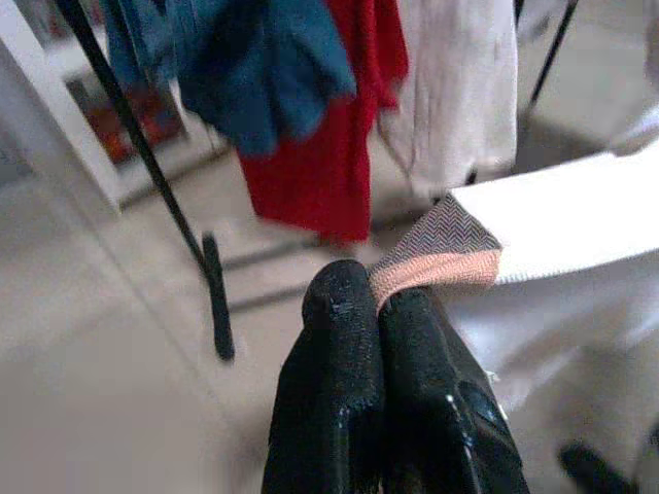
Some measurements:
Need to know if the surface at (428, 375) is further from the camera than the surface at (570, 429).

No

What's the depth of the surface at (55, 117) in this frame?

38.5 inches

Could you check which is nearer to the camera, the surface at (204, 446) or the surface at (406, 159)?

The surface at (406, 159)

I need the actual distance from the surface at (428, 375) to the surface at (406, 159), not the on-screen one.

27.9 inches

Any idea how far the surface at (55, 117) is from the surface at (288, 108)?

28.2 inches

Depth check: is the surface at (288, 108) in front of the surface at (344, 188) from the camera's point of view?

Yes

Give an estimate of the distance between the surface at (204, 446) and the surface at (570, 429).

29.1 inches

